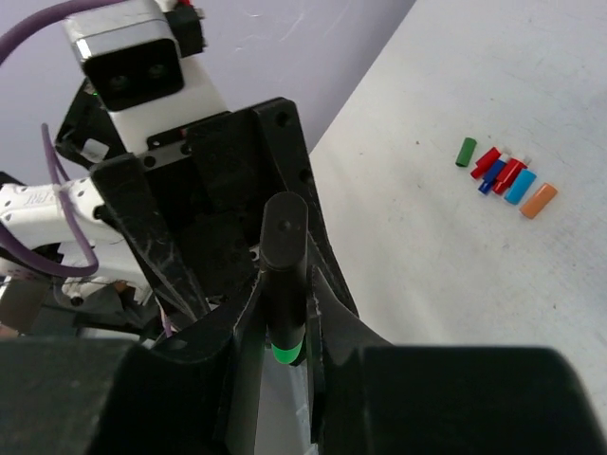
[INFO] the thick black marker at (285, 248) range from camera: 9.4 cm
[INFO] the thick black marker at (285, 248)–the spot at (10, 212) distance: 40.8 cm
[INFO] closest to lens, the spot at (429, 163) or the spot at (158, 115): The spot at (158, 115)
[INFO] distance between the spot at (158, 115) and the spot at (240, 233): 7.3 cm
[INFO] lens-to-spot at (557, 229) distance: 29.7 cm
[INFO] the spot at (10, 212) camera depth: 37.5 cm
